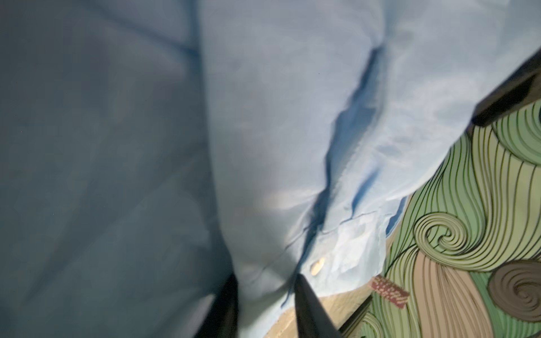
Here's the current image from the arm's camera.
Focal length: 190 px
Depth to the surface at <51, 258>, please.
4.7 centimetres or so.
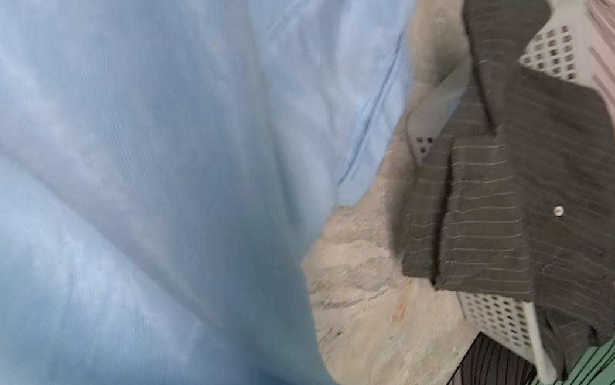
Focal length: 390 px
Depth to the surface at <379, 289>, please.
38.2 centimetres or so.
